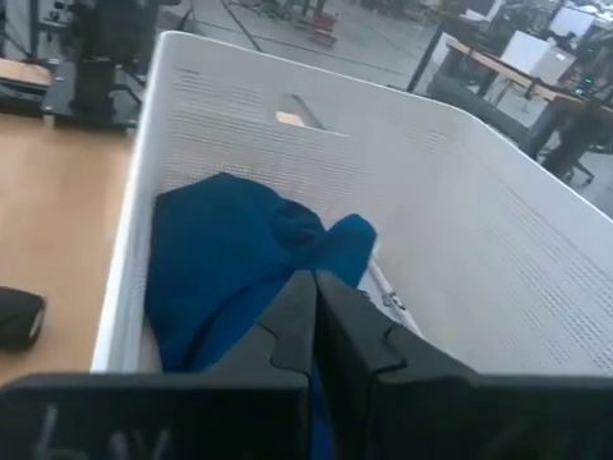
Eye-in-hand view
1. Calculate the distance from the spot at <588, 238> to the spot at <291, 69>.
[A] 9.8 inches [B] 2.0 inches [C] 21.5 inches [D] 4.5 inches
[A]
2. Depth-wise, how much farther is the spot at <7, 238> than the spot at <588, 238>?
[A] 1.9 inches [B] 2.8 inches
[B]
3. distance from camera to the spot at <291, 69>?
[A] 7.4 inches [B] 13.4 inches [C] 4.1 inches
[B]
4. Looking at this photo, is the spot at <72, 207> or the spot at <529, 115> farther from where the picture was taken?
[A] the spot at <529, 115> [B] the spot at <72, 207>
[A]
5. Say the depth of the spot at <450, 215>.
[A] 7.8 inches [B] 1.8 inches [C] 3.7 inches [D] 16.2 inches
[D]
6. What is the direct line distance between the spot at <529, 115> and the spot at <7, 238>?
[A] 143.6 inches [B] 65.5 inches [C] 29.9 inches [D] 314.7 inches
[A]
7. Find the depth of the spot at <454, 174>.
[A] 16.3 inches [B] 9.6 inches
[A]
